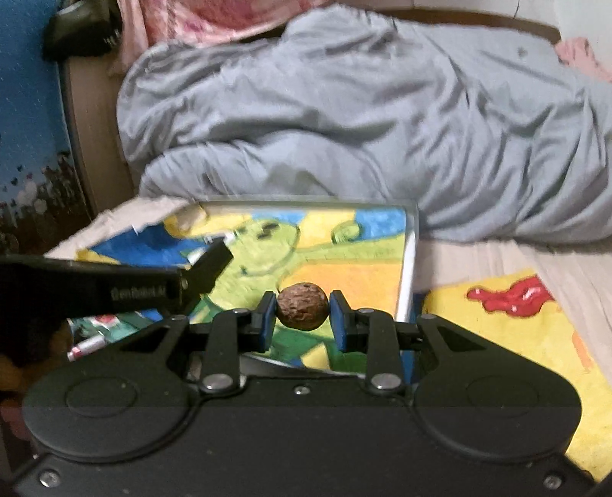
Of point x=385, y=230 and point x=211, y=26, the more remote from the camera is point x=211, y=26.
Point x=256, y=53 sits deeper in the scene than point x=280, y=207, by 9 in.
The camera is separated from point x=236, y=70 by 19 in.
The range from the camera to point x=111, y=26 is 25 in.
